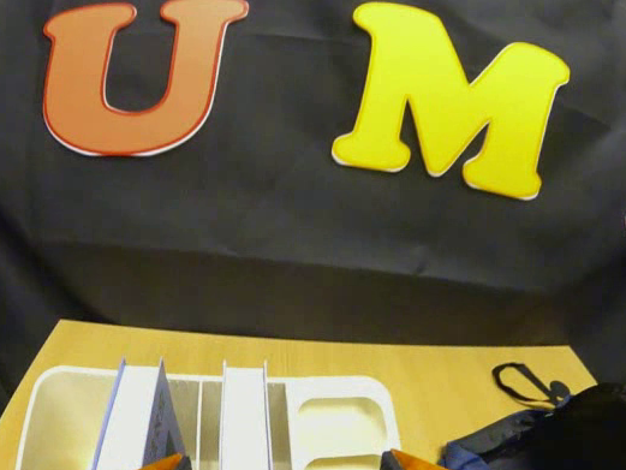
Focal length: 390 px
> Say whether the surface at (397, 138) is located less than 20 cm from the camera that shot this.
no
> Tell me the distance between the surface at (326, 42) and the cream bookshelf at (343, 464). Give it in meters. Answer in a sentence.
The real-world distance between the surface at (326, 42) and the cream bookshelf at (343, 464) is approximately 0.530 m.
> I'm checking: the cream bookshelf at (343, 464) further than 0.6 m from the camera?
no
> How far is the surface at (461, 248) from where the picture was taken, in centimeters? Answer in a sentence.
The camera is separated from the surface at (461, 248) by 56.0 cm.
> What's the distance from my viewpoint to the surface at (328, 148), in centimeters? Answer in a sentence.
In this image, the depth of the surface at (328, 148) is roughly 49.4 cm.
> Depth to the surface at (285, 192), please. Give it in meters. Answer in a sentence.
From the lens, the surface at (285, 192) is about 0.517 m away.
